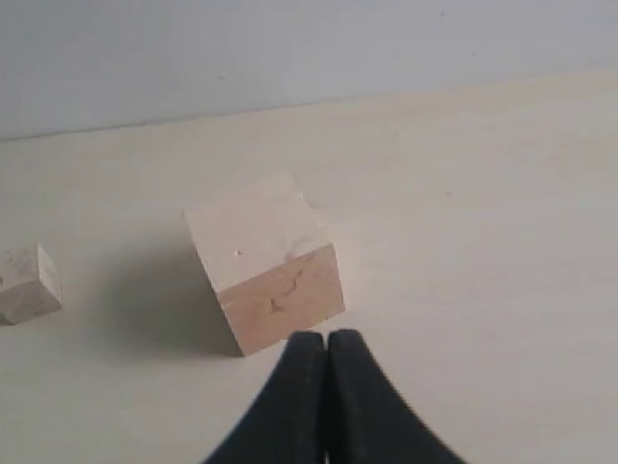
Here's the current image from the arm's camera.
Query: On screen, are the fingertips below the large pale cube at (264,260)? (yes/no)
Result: Yes.
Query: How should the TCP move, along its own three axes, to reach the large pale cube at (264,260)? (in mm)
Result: 32mm left / 93mm down / 249mm forward.
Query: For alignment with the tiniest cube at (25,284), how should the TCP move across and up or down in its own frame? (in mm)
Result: 214mm left / 140mm down.
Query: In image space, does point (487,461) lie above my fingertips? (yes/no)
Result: No.
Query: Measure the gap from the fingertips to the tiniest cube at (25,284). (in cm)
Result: Approximately 40.3cm.
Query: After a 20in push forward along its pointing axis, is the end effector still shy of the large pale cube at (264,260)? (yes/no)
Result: no
